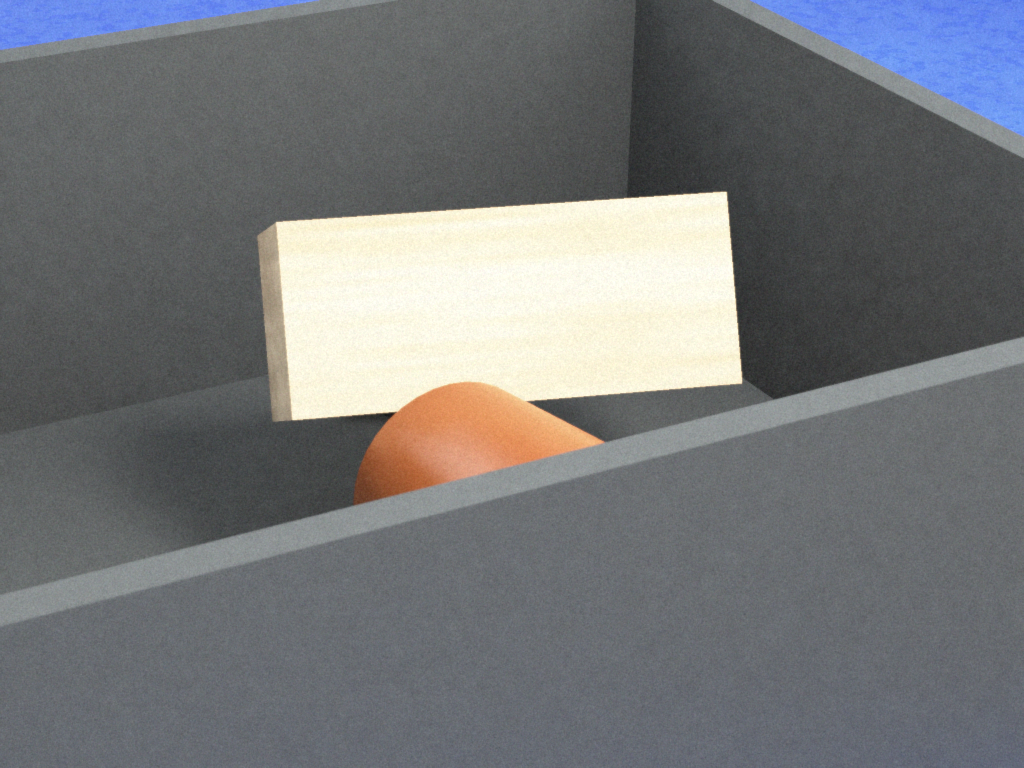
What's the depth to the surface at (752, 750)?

61.7 cm

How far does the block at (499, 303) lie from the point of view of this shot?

72.0 cm

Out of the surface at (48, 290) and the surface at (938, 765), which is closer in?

the surface at (938, 765)

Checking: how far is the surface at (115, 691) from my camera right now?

51.9 cm

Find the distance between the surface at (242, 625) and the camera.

52.9 cm

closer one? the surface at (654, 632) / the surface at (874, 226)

the surface at (654, 632)

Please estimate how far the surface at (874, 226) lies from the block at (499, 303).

13.1 cm

